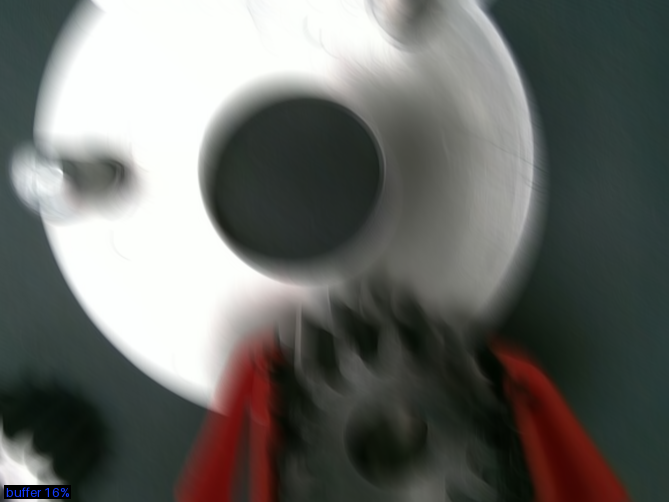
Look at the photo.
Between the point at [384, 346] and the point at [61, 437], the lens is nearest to the point at [384, 346].
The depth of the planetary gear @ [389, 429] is 8.5 cm.
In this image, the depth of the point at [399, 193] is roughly 12.2 cm.
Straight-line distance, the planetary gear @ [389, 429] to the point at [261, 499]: 2.9 cm.
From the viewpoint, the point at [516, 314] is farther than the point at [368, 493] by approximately 5.4 cm.
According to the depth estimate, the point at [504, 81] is 11.8 cm from the camera.
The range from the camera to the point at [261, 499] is 6.6 cm.
